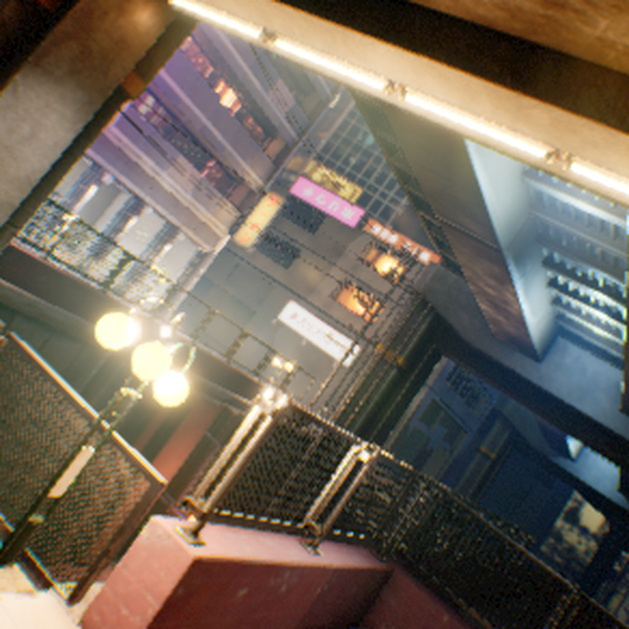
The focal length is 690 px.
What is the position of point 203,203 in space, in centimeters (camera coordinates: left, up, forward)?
(543, 567, 3415)

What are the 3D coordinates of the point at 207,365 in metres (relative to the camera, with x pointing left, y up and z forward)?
(3.45, -1.53, 23.21)

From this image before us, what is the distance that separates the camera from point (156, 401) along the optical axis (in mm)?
20876

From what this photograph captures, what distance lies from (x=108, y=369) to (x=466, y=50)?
46.5 feet

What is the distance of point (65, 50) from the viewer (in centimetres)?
1084

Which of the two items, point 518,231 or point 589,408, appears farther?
point 589,408

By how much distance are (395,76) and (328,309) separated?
3590 cm

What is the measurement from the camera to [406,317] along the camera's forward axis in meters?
29.5

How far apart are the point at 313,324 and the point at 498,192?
2950 centimetres

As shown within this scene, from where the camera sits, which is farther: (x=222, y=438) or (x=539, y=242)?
(x=222, y=438)

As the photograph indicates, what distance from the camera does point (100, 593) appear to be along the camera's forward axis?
18.1 ft

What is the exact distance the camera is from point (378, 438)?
30121 millimetres

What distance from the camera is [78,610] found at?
552cm

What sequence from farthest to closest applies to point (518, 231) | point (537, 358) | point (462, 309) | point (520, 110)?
point (462, 309) > point (537, 358) > point (518, 231) > point (520, 110)

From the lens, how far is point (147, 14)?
37.8 ft

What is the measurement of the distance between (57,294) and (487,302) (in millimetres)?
13682

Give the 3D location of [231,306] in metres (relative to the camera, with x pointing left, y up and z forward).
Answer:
(6.15, 0.86, 52.84)

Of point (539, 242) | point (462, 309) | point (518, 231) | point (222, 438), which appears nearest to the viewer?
point (518, 231)

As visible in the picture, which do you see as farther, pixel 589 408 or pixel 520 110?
pixel 589 408

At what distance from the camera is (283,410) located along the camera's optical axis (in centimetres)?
562

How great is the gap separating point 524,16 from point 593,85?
104 centimetres

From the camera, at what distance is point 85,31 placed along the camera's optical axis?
1090 cm

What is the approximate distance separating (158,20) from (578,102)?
7889 millimetres
